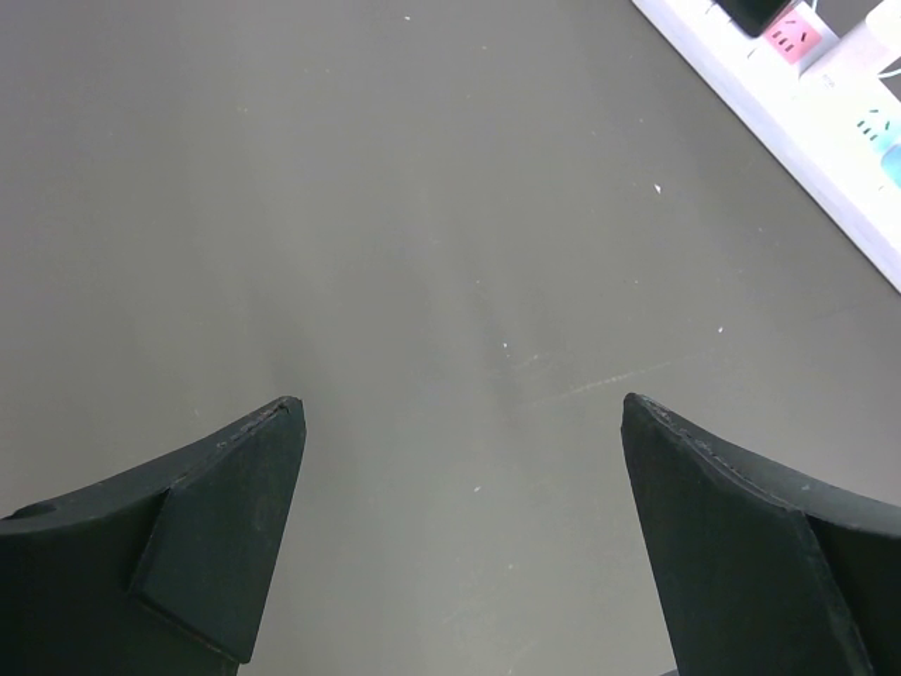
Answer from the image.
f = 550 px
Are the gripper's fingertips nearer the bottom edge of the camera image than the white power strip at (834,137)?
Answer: Yes
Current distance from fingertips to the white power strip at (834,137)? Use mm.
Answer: About 367 millimeters
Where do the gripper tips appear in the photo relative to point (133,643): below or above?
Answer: Above
